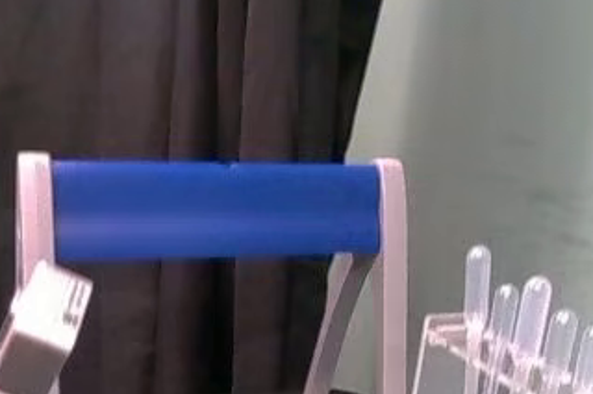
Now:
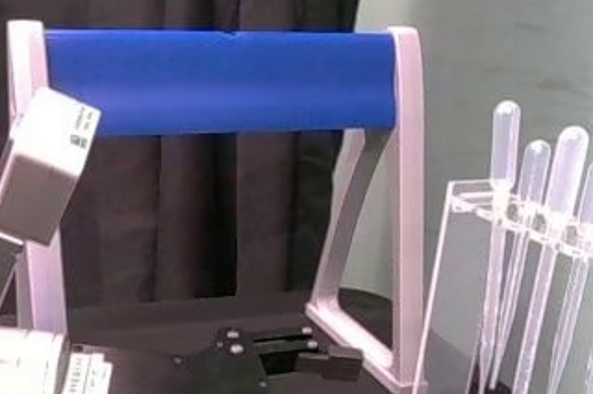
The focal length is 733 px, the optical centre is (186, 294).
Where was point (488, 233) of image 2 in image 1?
[463, 366]
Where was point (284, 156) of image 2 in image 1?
[279, 263]
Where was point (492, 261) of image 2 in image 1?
[466, 391]
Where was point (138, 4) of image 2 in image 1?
[146, 105]
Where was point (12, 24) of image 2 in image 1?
[21, 156]
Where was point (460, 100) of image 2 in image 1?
[453, 202]
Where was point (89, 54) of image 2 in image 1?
[94, 183]
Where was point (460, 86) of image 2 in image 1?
[453, 188]
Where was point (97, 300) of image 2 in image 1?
[96, 383]
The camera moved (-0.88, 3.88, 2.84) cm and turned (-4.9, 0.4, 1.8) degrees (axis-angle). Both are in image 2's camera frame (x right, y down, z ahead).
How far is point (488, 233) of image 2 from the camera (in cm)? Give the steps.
Match in image 1: (463, 366)
Lens distortion: small
Without the rotation = (463, 366) rotated by (4.9, -0.4, -1.8) degrees = (457, 294)
Disparity in y = 294 − 233 = 61 px
Pixels from centre = 294 − 294 = 0 px
Depth = (focal length × move down − pixels from centre × move ahead) / disparity = (733 × 3.88 − 0 × 2.84) / 61 = (2844.04 − 0) / 61 = 2844.04 / 61 = 46.6 cm
